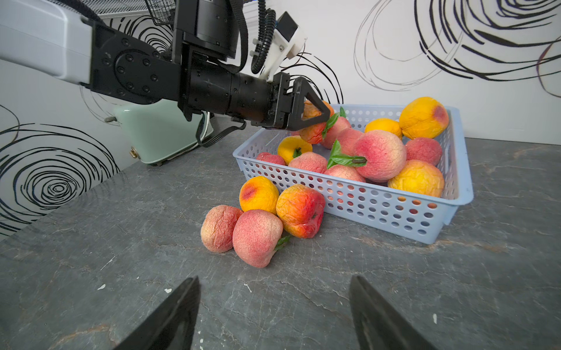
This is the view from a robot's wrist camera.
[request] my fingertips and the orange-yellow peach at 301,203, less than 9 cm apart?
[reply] No.
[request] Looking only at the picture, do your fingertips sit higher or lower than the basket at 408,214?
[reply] Lower.
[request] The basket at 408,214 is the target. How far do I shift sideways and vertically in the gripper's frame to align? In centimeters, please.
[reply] 16.4 cm to the right, 6.2 cm down.
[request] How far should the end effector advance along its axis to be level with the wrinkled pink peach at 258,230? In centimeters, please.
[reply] 12.5 cm.
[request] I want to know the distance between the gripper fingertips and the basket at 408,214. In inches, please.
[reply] 8.7 in.
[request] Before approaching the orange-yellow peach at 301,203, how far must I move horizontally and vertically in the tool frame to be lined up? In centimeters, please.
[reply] 3.4 cm to the right, 6.4 cm down.
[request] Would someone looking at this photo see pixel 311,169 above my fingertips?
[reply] Yes.
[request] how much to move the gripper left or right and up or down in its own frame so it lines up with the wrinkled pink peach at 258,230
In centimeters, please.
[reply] 2.2 cm to the left, 7.8 cm down.
